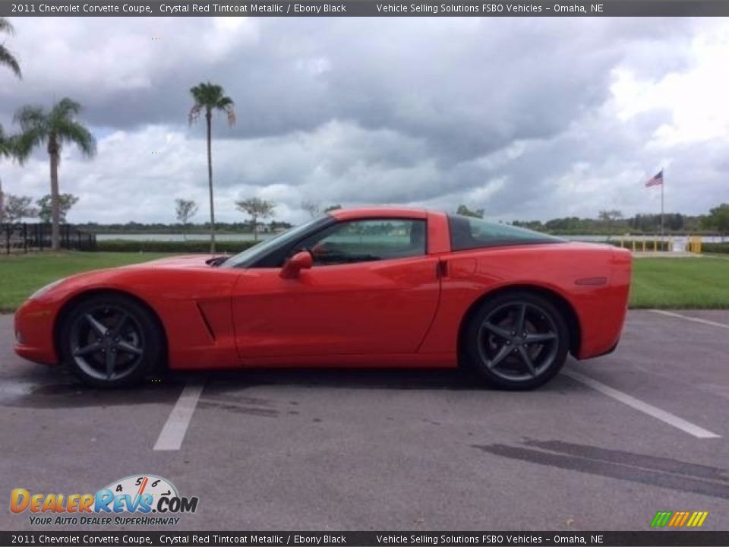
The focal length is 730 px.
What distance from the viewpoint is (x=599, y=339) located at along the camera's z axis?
17.4ft

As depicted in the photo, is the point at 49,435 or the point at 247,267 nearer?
the point at 49,435

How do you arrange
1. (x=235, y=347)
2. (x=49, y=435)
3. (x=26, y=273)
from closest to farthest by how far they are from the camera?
1. (x=49, y=435)
2. (x=235, y=347)
3. (x=26, y=273)

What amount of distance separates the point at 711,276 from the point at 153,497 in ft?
50.7

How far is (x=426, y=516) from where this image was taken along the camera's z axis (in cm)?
313

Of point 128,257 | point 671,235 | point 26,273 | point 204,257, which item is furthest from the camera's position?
point 671,235

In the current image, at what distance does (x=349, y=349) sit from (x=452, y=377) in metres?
0.99

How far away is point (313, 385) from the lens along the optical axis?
5.36 m

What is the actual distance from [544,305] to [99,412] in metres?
3.11

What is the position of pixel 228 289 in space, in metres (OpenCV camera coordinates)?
(-0.95, 0.11, 5.10)

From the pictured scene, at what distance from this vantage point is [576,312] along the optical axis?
17.2ft

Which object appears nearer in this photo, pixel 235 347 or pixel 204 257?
pixel 235 347

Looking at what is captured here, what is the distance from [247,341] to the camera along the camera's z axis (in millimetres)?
5098

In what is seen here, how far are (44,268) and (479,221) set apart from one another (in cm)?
1833

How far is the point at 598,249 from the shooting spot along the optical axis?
211 inches

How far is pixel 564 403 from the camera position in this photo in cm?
500

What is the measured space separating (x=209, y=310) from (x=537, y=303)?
2.32 meters

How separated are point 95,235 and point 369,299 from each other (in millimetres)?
41677

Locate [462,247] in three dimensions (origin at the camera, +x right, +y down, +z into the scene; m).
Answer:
(0.71, -0.19, 5.32)

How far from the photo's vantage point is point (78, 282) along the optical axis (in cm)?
514

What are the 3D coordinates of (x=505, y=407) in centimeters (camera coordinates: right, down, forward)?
(94, 89, 486)

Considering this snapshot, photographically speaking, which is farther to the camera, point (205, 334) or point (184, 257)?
point (184, 257)

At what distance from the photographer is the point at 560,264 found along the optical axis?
5246 mm
